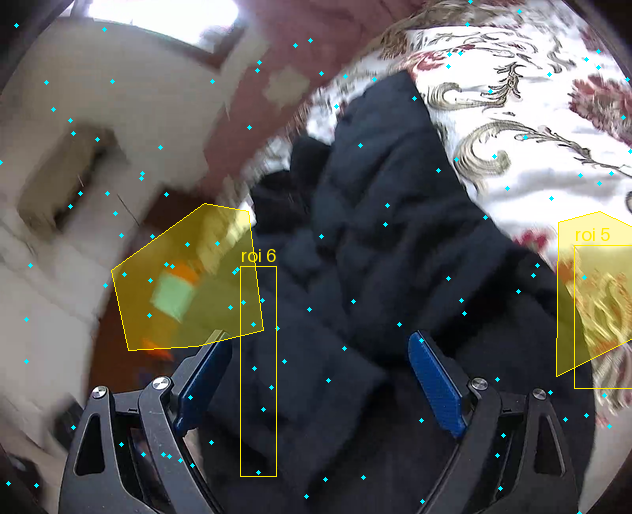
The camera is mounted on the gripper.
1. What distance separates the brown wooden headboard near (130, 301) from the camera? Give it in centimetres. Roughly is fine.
99
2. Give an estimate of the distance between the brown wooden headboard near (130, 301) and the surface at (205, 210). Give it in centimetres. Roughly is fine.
76
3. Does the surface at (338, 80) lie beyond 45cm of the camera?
Yes
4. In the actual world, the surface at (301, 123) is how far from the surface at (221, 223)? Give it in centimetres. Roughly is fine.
79
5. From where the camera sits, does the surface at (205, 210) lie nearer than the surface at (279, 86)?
No
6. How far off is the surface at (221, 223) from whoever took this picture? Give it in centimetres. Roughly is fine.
130
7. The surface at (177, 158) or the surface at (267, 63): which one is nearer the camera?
surface at (267, 63)
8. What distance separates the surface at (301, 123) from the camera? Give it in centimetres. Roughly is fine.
74
